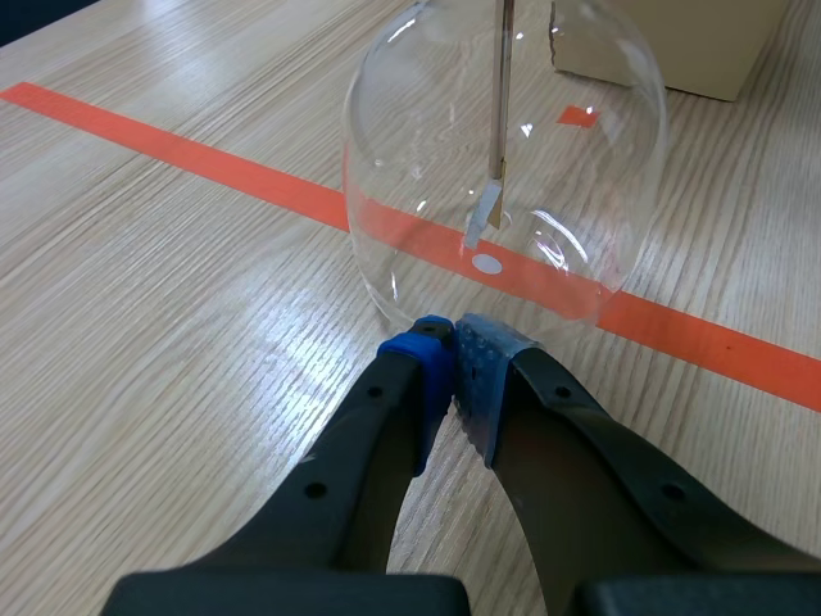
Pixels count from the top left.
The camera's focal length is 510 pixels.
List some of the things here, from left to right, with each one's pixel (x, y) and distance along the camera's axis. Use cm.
orange tape strip: [575, 116], 25.4 cm
cardboard box: [706, 48], 24.2 cm
orange tape strip: [792, 376], 16.0 cm

